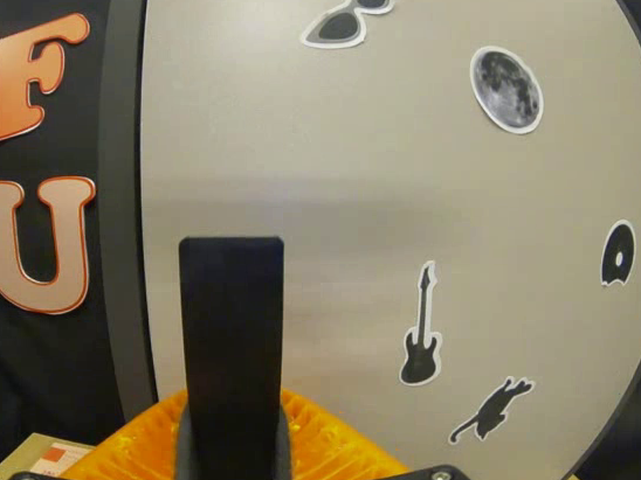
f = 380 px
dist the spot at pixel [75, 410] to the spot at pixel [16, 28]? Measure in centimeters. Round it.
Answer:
96 cm
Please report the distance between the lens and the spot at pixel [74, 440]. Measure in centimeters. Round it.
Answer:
57 cm
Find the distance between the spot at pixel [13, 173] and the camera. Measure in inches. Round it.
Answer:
21 in
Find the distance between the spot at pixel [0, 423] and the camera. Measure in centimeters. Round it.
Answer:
54 cm
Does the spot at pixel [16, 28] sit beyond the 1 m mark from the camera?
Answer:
no
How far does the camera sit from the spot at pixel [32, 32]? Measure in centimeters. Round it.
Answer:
52 cm
